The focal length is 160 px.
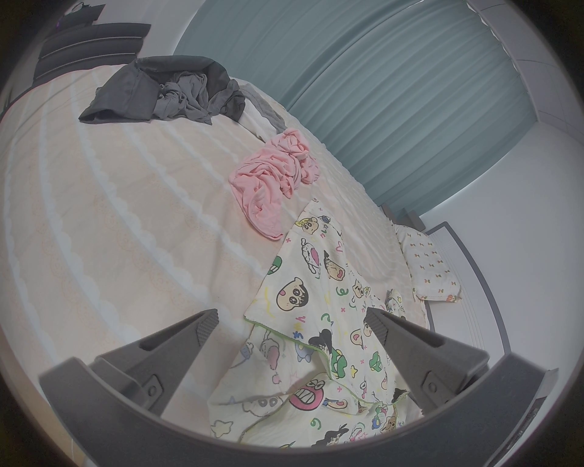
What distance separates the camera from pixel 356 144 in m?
1.196

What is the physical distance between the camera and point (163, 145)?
0.642 ft

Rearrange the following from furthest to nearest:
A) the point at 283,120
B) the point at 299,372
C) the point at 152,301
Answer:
the point at 283,120 > the point at 299,372 > the point at 152,301

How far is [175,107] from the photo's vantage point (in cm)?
21.7

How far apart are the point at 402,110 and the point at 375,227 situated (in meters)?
1.091

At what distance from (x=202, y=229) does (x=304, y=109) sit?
56.41 inches

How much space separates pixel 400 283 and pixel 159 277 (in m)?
0.810

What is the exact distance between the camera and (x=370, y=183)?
1363 millimetres

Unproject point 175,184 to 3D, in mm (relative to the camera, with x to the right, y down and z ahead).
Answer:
(-162, -69, 185)

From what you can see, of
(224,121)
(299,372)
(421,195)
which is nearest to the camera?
(299,372)

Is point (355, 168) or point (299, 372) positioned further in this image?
point (355, 168)

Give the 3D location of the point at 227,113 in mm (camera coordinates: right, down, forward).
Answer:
(-185, -346, 369)

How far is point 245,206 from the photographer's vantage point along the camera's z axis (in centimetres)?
24.0

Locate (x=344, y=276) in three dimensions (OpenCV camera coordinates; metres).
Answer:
(0.095, 0.076, 0.264)

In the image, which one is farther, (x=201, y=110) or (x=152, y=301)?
(x=201, y=110)

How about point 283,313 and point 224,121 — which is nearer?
point 283,313

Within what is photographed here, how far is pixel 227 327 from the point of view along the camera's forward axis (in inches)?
5.61

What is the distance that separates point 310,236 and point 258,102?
16.61 inches

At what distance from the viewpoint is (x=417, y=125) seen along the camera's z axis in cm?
92.4

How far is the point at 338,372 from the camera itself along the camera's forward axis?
0.168 m

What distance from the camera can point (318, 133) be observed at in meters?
1.225

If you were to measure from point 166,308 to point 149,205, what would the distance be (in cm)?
12.0

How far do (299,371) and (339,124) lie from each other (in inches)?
59.85
